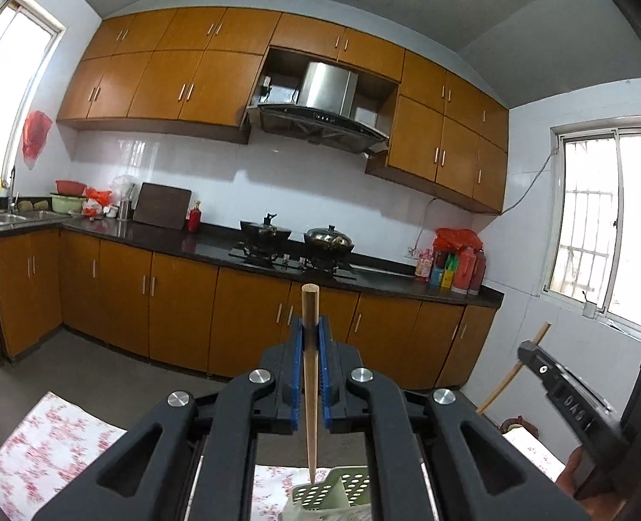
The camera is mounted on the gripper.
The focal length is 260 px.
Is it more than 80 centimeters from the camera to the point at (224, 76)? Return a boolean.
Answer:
true
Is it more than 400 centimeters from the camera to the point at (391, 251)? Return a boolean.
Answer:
false
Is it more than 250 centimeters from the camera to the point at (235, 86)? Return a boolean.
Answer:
false
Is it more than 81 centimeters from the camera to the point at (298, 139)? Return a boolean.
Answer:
true
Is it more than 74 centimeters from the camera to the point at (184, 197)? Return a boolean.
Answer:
true
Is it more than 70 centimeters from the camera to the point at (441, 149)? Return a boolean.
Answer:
true
